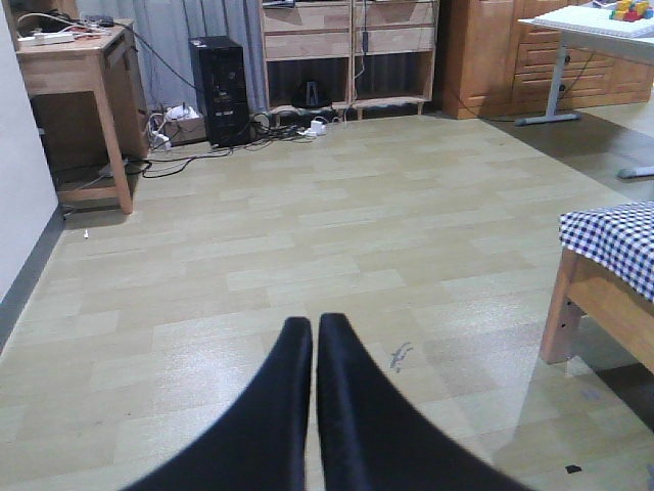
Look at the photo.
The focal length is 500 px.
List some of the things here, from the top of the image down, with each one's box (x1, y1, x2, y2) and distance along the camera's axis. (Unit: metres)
gray curtain: [77, 0, 266, 111], 3.380 m
wooden cabinet: [441, 0, 654, 118], 3.398 m
wooden cabinet: [261, 0, 438, 117], 3.370 m
wooden desk: [17, 27, 148, 214], 2.162 m
white power strip: [18, 33, 75, 47], 2.070 m
black computer tower: [189, 36, 251, 147], 2.899 m
black bag: [291, 80, 332, 109], 3.459 m
white power strip: [150, 131, 172, 151], 3.138 m
white power strip: [98, 159, 129, 178], 2.741 m
checkered cloth: [560, 202, 654, 302], 1.070 m

